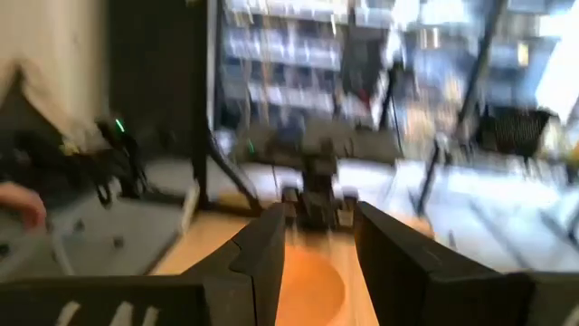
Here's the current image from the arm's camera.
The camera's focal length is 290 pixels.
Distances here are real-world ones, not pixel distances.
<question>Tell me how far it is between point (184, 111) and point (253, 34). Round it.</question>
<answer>1.20 m</answer>
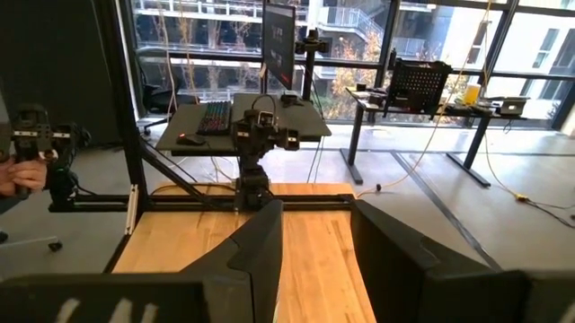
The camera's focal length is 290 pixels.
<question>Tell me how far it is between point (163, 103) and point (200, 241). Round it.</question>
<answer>2.99 m</answer>
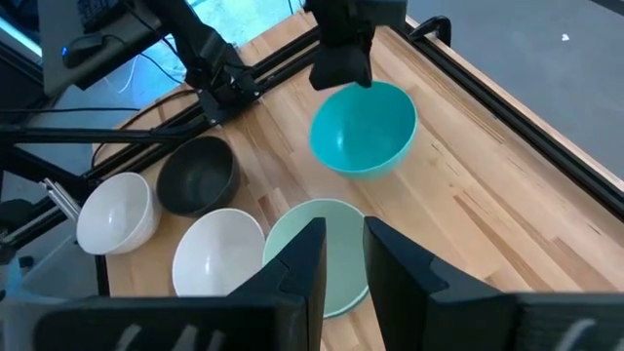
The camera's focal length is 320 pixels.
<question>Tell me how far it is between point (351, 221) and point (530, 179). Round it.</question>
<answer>0.27 m</answer>
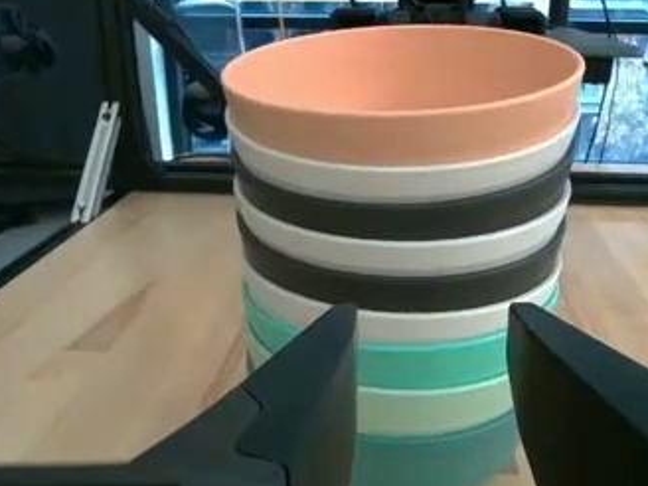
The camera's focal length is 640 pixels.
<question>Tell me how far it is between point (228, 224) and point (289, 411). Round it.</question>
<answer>0.63 m</answer>
